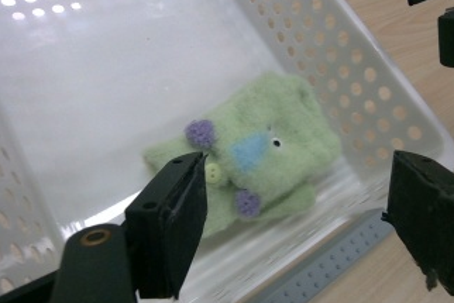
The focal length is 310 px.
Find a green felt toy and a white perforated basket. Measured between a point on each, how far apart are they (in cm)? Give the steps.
Green felt toy: at (267, 140), depth: about 18.0 cm
White perforated basket: at (112, 57), depth: about 22.1 cm
Offset across the image: about 12.9 cm
Depth offset = 22.1 - 18.0 = 4.1 cm
Straight-line distance = sqrt(offset across the image^2 + depth offset^2) = sqrt(12.9^2 + 4.1^2) = 13.5 cm
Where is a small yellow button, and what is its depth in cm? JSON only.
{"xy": [212, 168], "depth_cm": 16.8}
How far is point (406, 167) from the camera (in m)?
0.086
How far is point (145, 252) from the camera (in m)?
0.067
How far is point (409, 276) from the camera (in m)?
0.220
